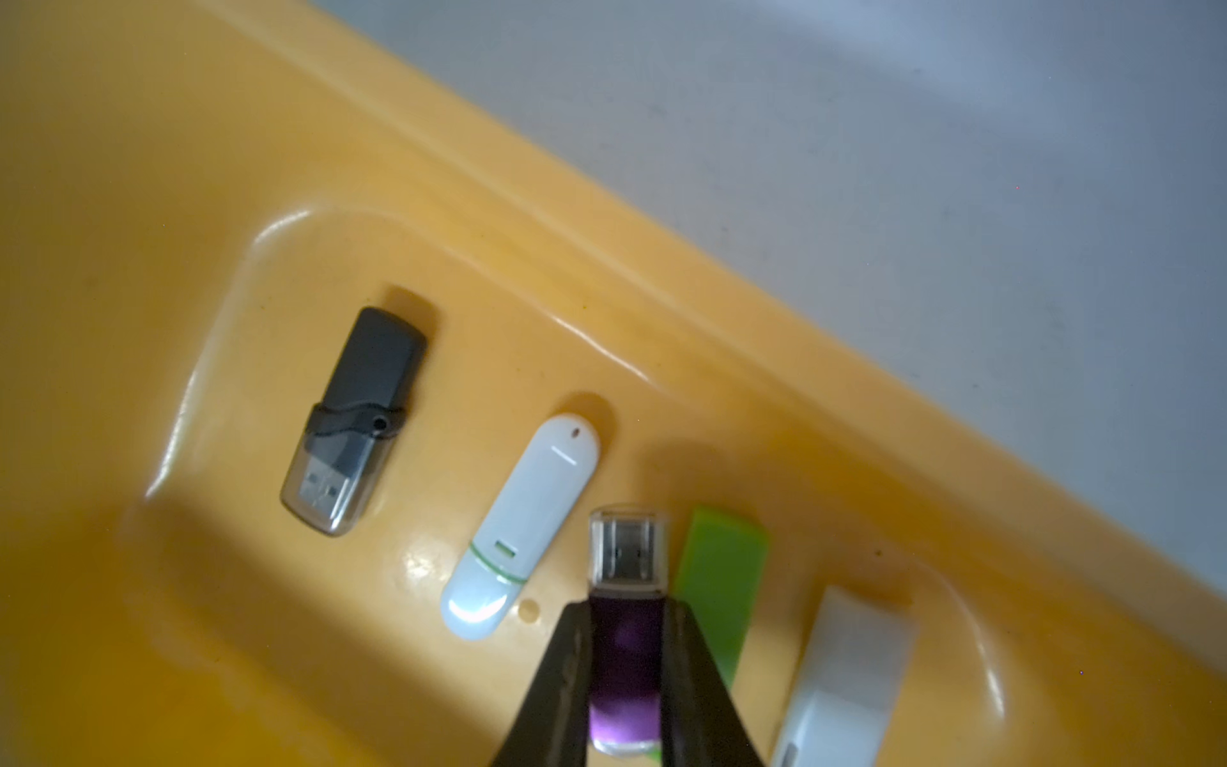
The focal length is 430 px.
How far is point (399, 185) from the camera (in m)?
0.103
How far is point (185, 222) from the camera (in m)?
0.103
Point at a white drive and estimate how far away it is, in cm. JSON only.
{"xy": [524, 525], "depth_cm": 10.3}
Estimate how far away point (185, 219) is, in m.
0.103
